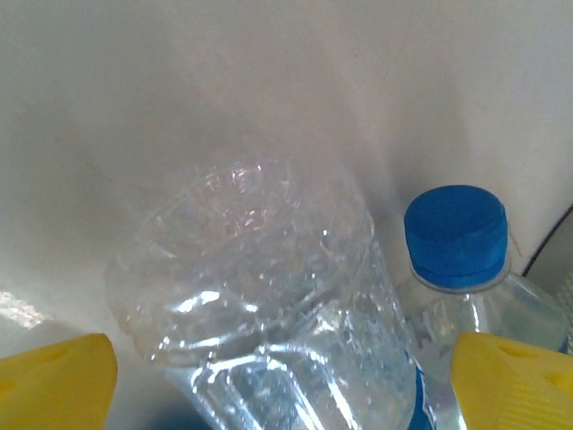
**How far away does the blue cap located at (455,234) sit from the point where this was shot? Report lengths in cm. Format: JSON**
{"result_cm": 11.8}

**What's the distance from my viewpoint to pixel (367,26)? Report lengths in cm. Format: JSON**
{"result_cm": 12.1}

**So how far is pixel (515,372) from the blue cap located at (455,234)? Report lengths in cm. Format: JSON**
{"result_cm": 5.3}

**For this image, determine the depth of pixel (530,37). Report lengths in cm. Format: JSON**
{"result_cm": 14.8}

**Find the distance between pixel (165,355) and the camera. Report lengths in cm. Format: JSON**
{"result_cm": 13.3}

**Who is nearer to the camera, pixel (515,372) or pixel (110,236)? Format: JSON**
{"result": "pixel (515,372)"}

